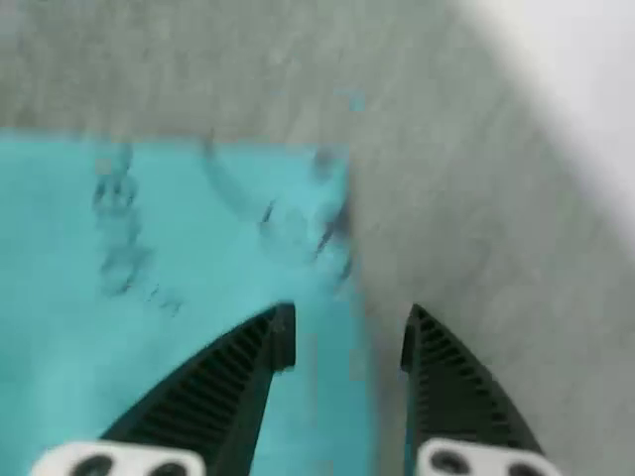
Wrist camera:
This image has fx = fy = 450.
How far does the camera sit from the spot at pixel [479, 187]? around 223 mm
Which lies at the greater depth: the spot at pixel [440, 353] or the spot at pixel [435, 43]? the spot at pixel [435, 43]
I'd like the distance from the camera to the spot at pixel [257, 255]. around 188 mm
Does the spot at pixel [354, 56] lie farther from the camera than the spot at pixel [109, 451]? yes
